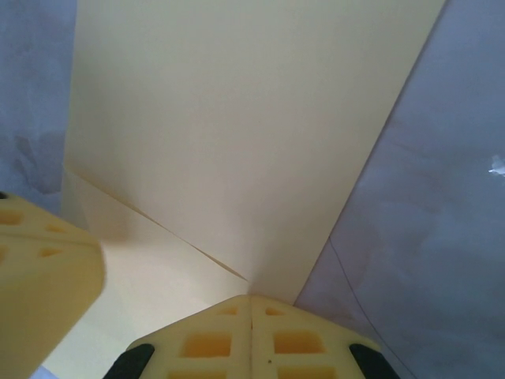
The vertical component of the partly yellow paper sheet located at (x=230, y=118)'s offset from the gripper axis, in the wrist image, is 56mm up.
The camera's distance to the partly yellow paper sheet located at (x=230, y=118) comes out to 74mm.
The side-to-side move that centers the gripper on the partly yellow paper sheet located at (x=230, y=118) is 6mm left.
